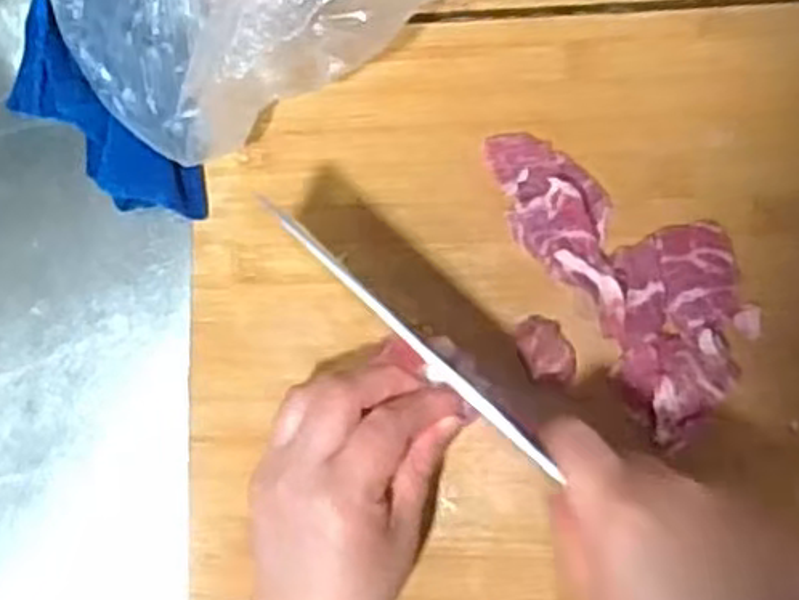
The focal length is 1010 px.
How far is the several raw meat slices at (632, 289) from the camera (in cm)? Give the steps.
Edge pixels: (502, 134), (699, 422)
Actual size ≈ 15.7 cm
Size in the image = sqrt((699 - 502)^2 + (422 - 134)^2) = 349 px
Distance = focal length * actual size / size in the image = 1010 * 15.7 / 349 = 45.4 cm
